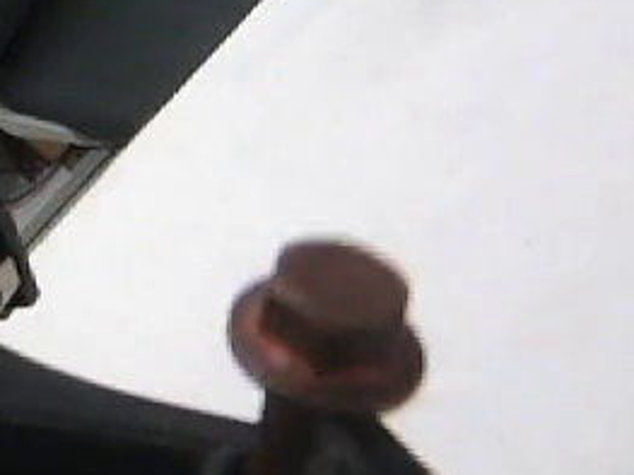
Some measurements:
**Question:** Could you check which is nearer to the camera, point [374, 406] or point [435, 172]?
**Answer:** Point [374, 406].

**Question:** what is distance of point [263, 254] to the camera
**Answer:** Roughly 60.2cm.

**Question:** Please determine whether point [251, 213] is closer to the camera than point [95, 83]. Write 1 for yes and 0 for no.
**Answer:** 1

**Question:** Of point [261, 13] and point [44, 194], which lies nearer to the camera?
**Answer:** Point [261, 13].

